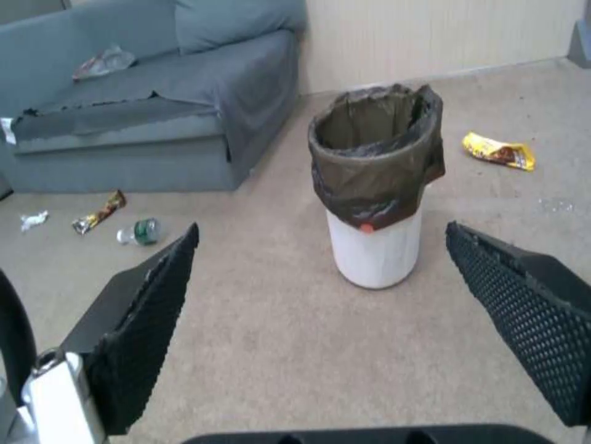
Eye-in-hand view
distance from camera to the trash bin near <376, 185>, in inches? 21.2 in or so.
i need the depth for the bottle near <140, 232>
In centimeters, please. 97.6 cm from the camera.
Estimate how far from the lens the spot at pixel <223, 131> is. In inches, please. It's about 39.5 in away.
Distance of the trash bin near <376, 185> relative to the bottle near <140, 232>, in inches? Somewhere around 30.8 in.
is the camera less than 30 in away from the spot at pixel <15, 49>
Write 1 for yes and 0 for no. 0
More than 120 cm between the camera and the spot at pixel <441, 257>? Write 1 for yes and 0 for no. 0
